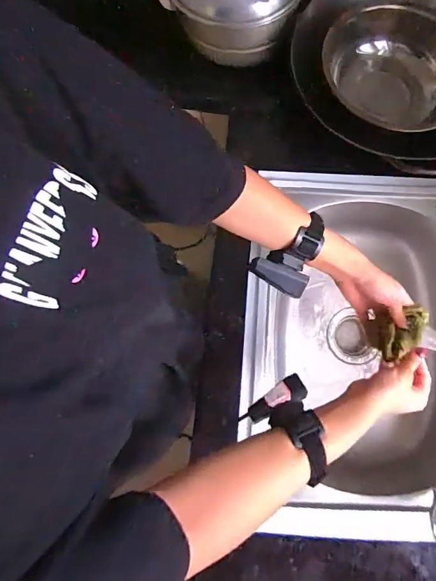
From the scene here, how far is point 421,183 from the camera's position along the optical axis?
0.621 meters

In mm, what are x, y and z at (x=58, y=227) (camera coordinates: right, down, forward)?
(-97, -43, 260)

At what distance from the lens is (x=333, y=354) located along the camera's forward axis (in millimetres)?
768

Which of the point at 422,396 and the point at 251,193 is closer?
the point at 251,193

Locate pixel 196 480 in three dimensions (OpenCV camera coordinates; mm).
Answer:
(-13, 160, 380)

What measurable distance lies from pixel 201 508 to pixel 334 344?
0.478 m

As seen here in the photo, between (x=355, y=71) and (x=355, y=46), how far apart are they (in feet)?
0.156

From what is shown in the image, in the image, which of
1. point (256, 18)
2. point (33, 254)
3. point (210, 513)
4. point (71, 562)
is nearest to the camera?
point (33, 254)

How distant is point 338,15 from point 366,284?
1.672 feet

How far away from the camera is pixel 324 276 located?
0.775 meters

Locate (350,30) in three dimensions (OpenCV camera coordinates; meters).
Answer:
(0.239, -0.476, 0.613)

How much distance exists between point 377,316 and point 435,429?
0.265 m

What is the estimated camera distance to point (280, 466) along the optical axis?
1.265ft

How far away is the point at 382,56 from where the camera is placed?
0.626m

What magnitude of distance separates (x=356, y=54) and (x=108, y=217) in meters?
0.619

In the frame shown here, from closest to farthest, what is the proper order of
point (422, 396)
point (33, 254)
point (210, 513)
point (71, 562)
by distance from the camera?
point (33, 254) < point (71, 562) < point (210, 513) < point (422, 396)

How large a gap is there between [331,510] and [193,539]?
1.028 ft

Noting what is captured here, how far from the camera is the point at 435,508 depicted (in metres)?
0.503

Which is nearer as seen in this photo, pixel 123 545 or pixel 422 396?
pixel 123 545

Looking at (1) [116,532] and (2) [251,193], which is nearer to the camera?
(1) [116,532]

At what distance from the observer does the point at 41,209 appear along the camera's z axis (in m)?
0.244

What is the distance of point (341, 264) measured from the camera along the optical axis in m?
0.458

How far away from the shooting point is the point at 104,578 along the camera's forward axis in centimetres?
32.7
